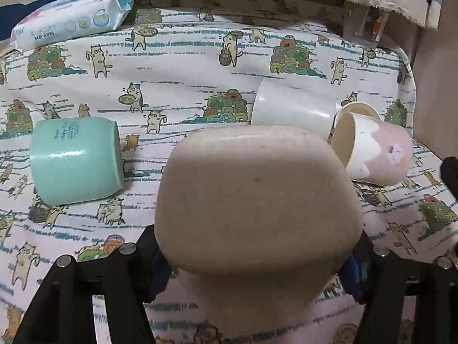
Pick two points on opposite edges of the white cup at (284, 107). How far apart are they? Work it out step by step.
Actual size ≈ 11.1 cm
Edges: (255, 99), (333, 121)
Apparent size = √((333 - 255)² + (121 - 99)²) = 81 px
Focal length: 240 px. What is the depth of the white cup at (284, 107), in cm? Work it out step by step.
Depth = focal length × actual size / apparent size = 240 × 11.1 / 81 = 32.9 cm
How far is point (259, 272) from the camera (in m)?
0.07
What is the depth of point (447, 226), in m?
0.22
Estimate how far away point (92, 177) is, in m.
0.18
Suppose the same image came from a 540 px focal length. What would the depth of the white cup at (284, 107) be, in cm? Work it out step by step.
Depth = focal length × actual size / apparent size = 540 × 11.1 / 81 = 74.0 cm
